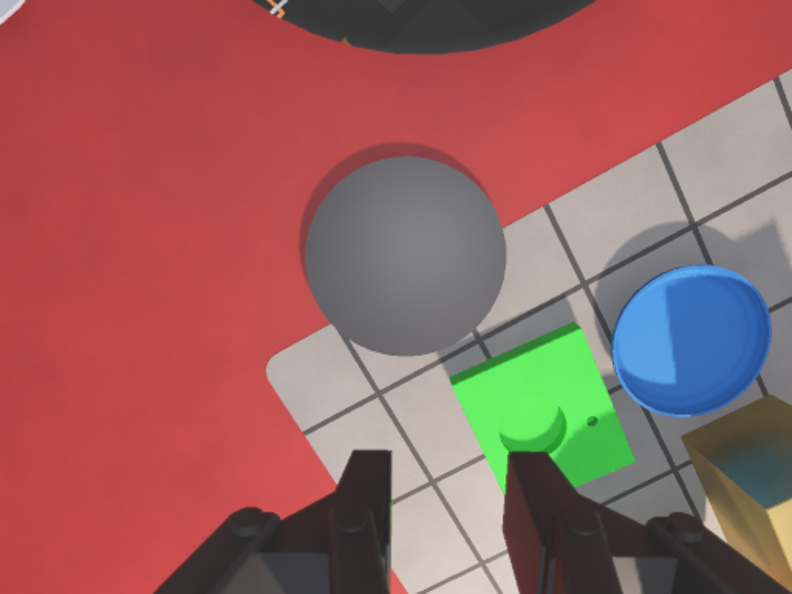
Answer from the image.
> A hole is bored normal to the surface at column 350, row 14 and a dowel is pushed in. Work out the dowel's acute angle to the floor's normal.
23°
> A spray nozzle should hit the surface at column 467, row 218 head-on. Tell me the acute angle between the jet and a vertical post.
0°
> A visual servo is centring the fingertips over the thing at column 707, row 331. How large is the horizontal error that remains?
14 cm
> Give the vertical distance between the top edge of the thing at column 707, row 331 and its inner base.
1 cm
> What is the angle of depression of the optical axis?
78°
